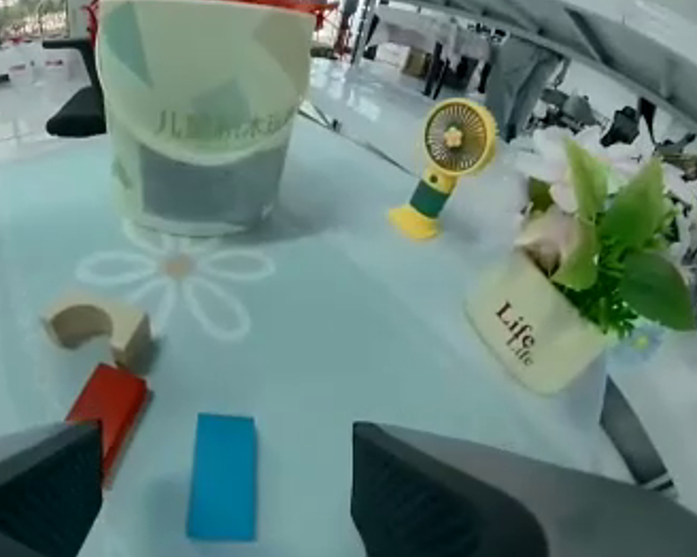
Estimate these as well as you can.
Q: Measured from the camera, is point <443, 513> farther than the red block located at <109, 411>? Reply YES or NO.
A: NO
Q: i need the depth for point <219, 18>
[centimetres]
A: approximately 14.5 centimetres
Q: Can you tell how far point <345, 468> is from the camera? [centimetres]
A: approximately 17.1 centimetres
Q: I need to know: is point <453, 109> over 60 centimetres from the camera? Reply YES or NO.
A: NO
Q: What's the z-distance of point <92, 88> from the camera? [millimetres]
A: approximately 904 millimetres
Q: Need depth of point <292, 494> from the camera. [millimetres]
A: approximately 150 millimetres
